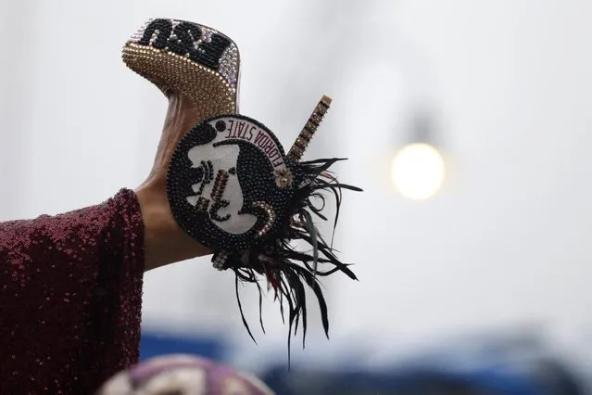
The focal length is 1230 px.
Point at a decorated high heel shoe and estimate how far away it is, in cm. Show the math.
Pixel: (240, 172)
Endpoints: (159, 19), (326, 331)
Span in pixels = sqrt((326 - 159)^2 + (331 - 19)^2) = 354 px
Actual span: about 28.9 cm
Distance = focal length * actual span / span in pixels = 1230 * 28.9 / 354 = 100.4 cm
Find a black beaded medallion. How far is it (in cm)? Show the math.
Pixel: (230, 183)
Endpoints: (228, 115), (231, 250)
Span in pixels = sqrt((231 - 228)^2 + (250 - 115)^2) = 135 px
Actual span: about 11.0 cm
Distance = focal length * actual span / span in pixels = 1230 * 11.0 / 135 = 100.2 cm
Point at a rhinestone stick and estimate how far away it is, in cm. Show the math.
Pixel: (308, 130)
Endpoints: (291, 159), (328, 96)
Span in pixels = sqrt((328 - 291)^2 + (159 - 96)^2) = 73 px
Actual span: about 6.0 cm
Distance = focal length * actual span / span in pixels = 1230 * 6.0 / 73 = 101.1 cm
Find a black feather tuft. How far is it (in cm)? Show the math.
Pixel: (292, 260)
Endpoints: (288, 356), (323, 159)
Span in pixels = sqrt((323 - 288)^2 + (356 - 159)^2) = 200 px
Actual span: about 16.5 cm
Distance = focal length * actual span / span in pixels = 1230 * 16.5 / 200 = 101.5 cm
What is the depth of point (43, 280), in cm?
95.6
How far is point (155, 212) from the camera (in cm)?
100.7
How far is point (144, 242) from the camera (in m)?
0.998
